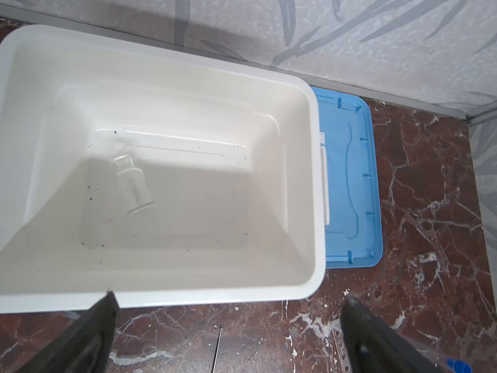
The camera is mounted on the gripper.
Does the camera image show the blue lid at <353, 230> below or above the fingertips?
Above.
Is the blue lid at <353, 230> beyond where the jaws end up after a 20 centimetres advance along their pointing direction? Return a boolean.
True
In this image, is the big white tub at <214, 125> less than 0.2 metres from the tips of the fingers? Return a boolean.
False
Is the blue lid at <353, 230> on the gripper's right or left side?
Right.
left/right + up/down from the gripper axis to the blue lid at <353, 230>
Right 25.7 centimetres; down 20.5 centimetres.
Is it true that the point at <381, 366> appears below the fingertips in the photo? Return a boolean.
True.
